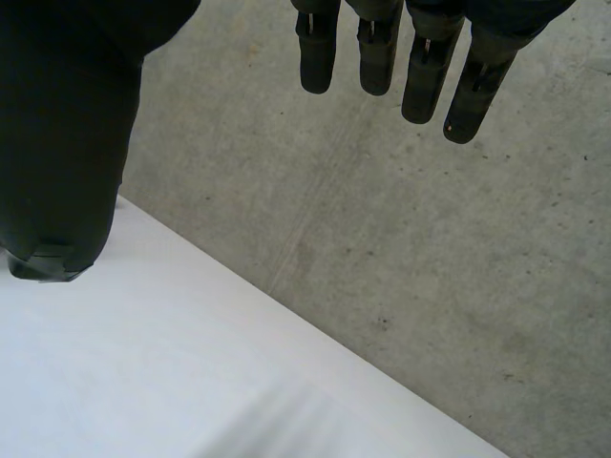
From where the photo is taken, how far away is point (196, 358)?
1.412 feet

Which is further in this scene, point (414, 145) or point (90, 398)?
point (414, 145)

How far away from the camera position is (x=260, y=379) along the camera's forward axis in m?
0.451

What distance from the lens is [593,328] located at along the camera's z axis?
21.02 inches

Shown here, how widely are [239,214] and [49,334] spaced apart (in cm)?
42.5

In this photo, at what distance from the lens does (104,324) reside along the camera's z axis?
0.411m

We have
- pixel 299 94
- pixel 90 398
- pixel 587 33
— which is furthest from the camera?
pixel 299 94

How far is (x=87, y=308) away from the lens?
16.61 inches

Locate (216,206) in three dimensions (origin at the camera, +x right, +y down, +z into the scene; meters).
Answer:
(-0.175, -0.039, 0.767)

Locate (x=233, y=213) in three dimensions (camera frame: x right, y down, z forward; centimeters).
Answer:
(-13.7, -2.5, 75.2)

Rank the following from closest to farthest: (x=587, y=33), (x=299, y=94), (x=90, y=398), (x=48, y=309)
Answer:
(x=90, y=398), (x=48, y=309), (x=587, y=33), (x=299, y=94)

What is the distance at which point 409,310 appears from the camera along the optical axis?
0.628 metres

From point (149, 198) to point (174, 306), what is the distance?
15.48 inches

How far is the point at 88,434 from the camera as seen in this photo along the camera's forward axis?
28.4cm

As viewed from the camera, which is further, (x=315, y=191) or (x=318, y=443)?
(x=315, y=191)

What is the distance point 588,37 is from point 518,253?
325 millimetres

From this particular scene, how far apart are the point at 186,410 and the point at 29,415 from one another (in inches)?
4.89

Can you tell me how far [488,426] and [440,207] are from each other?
353 mm

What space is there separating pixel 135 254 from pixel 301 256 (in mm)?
284

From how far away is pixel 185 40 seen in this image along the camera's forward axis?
0.794 m

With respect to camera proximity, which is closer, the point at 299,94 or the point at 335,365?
the point at 335,365

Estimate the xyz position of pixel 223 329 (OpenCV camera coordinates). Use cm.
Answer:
(-10.8, 14.3, 51.8)

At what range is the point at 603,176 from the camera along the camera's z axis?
0.530 m
